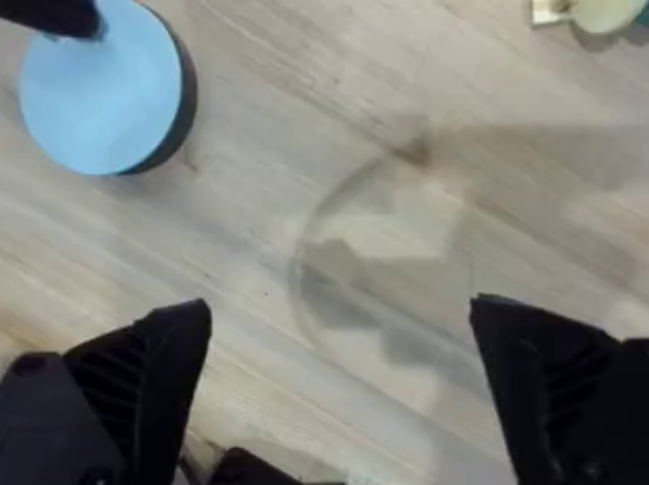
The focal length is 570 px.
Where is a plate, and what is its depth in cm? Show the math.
Pixel: (106, 95)
Edges: (31, 137), (184, 50)
Size in pixels = √((184 - 31)² + (137 - 50)²) = 176 px
Physical size ≈ 11.9 cm
Distance = focal length · physical size / size in pixels = 570 · 11.9 / 176 = 38.5 cm
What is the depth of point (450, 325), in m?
0.391
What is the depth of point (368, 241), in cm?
38.4
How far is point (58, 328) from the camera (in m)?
0.431
